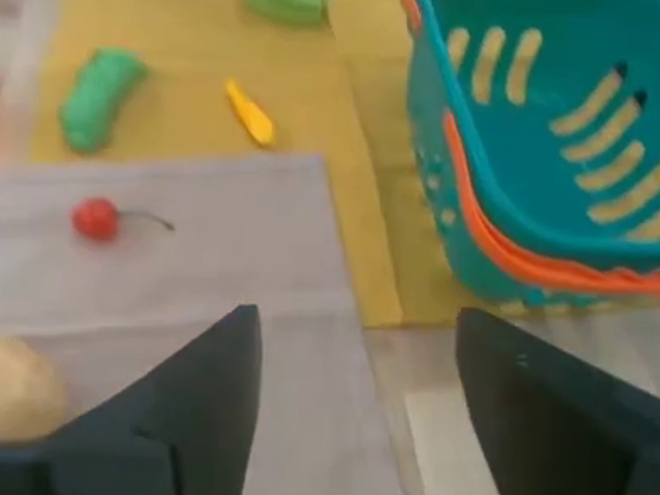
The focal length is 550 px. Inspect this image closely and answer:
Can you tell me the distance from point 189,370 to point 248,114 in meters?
0.314

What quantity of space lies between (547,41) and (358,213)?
0.608 feet

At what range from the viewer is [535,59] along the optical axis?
0.404m

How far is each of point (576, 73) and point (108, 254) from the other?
337 mm

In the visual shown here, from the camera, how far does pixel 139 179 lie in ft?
1.105

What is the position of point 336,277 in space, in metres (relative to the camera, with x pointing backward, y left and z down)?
(-0.322, -0.003, 0.018)

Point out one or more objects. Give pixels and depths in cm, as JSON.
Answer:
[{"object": "tupperware", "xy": [603, 117], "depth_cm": 39.1}]

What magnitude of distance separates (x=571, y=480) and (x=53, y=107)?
1.261 ft

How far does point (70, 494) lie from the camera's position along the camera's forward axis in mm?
40

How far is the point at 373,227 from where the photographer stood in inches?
13.60

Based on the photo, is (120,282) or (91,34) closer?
(120,282)

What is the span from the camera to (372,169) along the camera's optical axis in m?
0.366

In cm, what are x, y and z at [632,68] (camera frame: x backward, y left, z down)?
(-36.3, -19.3, -11.5)

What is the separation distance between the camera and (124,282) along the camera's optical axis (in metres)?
0.300

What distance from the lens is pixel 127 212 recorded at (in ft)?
1.062

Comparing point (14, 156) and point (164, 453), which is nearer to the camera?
point (164, 453)

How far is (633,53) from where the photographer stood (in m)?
0.358

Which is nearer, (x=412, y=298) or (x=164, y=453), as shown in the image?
(x=164, y=453)
